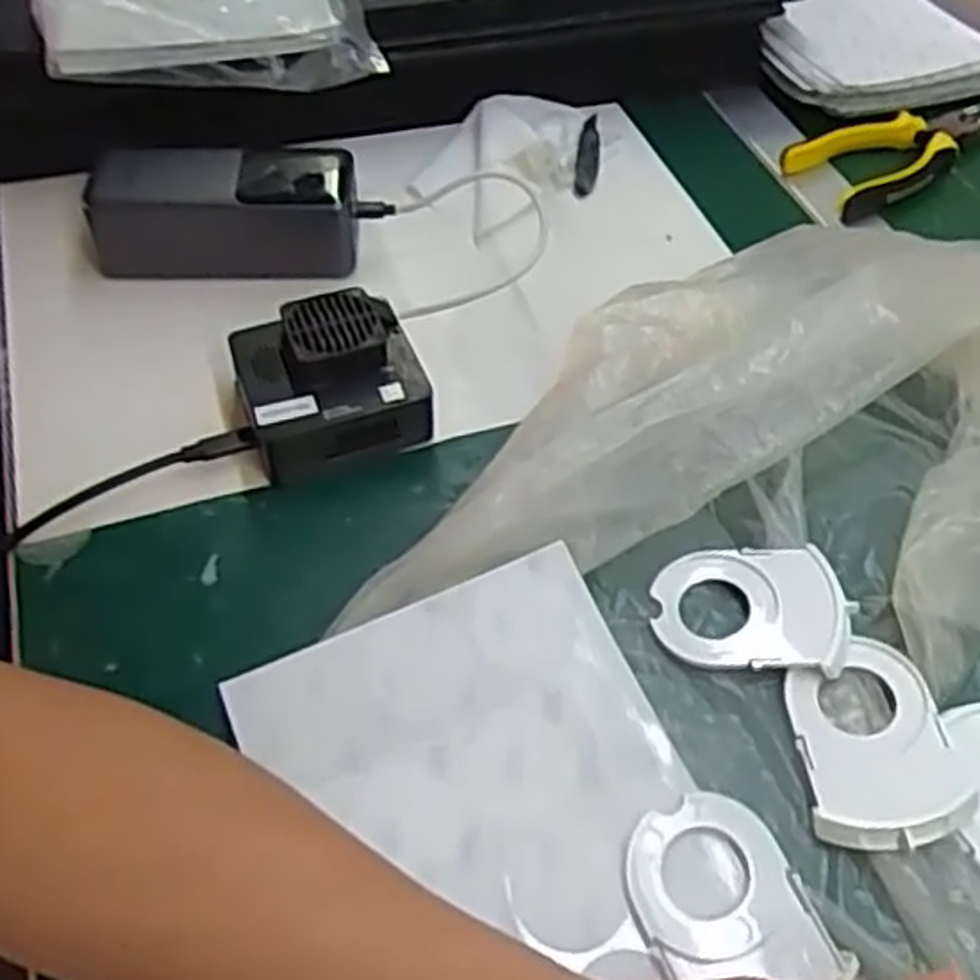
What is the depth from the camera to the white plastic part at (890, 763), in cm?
39.6
